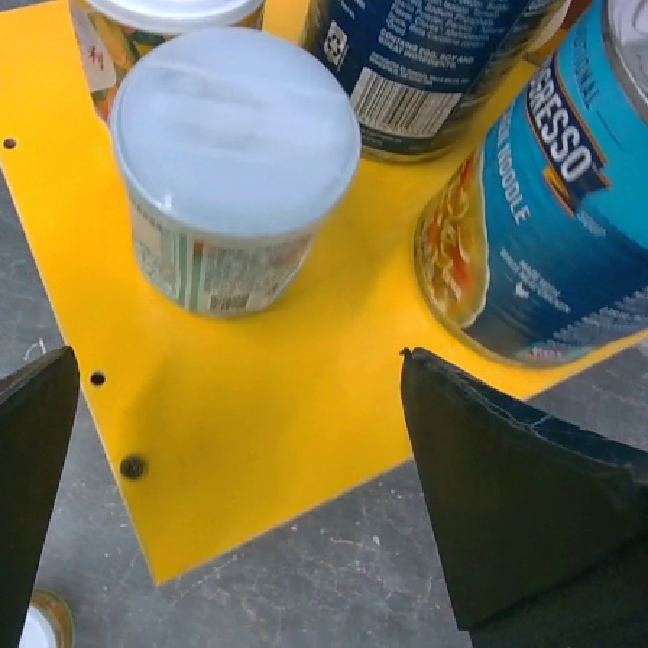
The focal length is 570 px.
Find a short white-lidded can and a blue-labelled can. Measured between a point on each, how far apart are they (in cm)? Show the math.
Short white-lidded can: at (236, 133), depth: about 15.0 cm
Blue-labelled can: at (420, 33), depth: about 17.7 cm
Difference across the image: about 7.0 cm
Depth difference = 17.7 - 15.0 = 2.7 cm
Straight-line distance = sqrt(difference across the image^2 + depth difference^2) = sqrt(7.0^2 + 2.7^2) = 7.5 cm
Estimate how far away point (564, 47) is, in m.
0.142
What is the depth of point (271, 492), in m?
0.183
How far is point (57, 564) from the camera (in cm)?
47.5
